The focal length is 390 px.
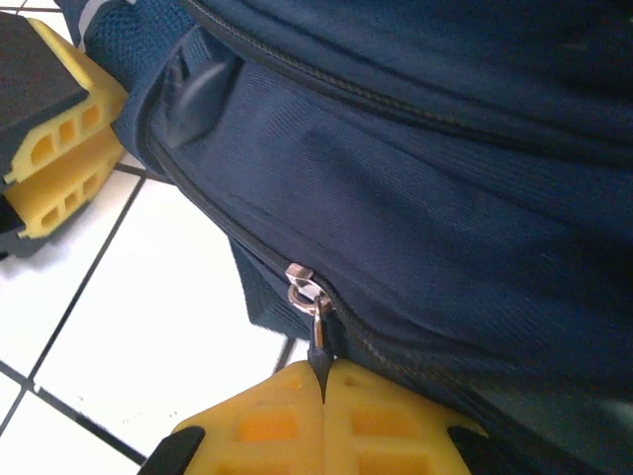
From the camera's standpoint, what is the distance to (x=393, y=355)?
0.077 m

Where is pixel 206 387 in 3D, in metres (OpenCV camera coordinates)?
(-0.038, 0.050, 0.134)

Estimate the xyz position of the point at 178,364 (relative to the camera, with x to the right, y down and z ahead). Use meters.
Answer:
(-0.050, 0.044, 0.140)

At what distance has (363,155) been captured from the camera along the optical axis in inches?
3.19

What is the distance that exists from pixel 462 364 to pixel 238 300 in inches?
3.59

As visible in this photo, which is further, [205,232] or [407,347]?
[205,232]

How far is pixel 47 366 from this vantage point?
156 mm

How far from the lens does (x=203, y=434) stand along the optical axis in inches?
2.41

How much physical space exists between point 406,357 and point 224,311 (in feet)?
0.279

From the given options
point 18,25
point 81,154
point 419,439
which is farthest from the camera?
point 81,154

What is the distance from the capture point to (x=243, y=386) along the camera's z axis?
0.427ft

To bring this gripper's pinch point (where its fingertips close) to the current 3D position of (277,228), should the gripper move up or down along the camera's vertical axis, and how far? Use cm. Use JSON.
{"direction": "up", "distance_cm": 3.8}

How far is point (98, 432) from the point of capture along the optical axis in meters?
0.139

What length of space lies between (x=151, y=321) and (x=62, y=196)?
6.4 centimetres

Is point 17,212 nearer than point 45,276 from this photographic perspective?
Yes

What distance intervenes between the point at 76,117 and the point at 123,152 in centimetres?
5.1

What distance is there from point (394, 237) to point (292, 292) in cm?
3.3

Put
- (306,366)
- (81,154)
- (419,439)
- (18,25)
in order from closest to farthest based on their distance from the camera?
(419,439)
(306,366)
(18,25)
(81,154)

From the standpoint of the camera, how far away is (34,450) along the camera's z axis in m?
0.144

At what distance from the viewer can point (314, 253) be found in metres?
0.091

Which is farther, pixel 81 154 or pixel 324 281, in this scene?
pixel 81 154

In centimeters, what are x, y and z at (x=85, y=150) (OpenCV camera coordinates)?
(-9.8, -3.9, 16.5)

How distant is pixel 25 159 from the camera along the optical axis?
0.408 ft

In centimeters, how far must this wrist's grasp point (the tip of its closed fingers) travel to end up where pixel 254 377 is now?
4.5

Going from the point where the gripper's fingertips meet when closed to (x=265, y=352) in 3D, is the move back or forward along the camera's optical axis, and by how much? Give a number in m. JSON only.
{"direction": "forward", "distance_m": 0.039}

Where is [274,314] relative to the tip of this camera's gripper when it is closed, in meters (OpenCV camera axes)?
(-0.015, -0.012, 0.030)

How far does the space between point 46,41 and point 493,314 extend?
0.163 meters
